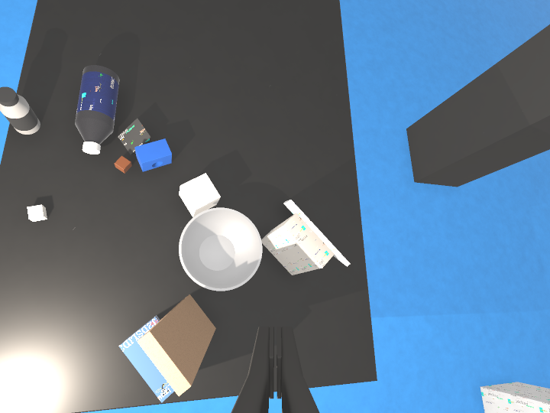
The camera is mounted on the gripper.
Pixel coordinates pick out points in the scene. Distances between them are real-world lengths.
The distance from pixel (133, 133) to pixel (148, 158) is 8 cm.
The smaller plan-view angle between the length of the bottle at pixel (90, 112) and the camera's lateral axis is 88°.
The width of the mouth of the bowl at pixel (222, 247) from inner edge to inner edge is 15 cm.
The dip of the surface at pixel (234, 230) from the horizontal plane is 49°.
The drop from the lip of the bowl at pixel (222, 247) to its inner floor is 6 cm.
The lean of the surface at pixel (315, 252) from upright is 89°.
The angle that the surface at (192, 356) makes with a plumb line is 19°.
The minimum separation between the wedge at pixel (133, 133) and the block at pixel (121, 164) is 2 cm.
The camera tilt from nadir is 25°.
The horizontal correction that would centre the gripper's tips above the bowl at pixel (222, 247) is 14 cm.
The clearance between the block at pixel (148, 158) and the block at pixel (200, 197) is 7 cm.
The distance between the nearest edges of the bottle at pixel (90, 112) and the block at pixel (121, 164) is 3 cm.
